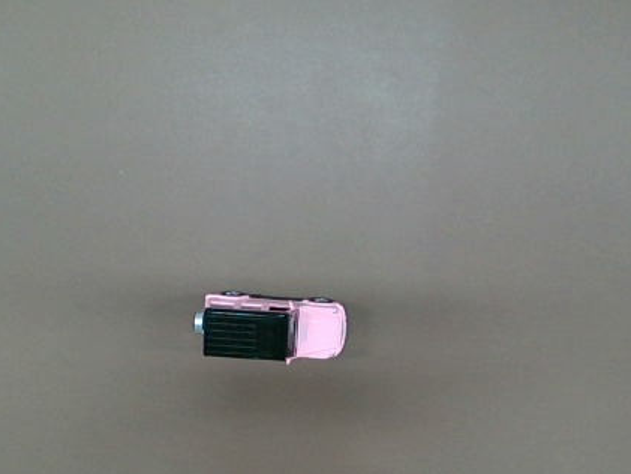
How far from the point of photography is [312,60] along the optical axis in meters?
0.51

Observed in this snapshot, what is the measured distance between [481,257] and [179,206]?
0.913 feet

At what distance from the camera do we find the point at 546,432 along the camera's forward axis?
1.787ft

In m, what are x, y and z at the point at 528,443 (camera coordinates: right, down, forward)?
(0.206, 0.199, 0.546)

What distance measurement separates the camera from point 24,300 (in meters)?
0.53

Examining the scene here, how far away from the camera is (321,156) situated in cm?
52.2

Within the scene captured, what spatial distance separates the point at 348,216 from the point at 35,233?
0.29 metres

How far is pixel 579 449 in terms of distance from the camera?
546mm

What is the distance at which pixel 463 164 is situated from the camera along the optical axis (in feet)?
1.71

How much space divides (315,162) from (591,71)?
0.25m

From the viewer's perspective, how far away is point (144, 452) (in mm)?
547

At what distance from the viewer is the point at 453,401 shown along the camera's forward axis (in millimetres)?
542

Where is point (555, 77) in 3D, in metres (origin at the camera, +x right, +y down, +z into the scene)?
(0.208, -0.138, 0.515)

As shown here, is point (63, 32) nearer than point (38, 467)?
Yes

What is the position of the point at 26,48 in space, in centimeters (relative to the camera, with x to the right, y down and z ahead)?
(-25.1, -16.2, 51.3)

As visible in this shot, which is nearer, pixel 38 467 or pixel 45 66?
pixel 45 66

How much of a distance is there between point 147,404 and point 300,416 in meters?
0.15

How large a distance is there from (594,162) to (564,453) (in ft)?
0.91

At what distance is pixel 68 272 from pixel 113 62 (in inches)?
7.54

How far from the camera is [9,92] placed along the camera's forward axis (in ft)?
1.70
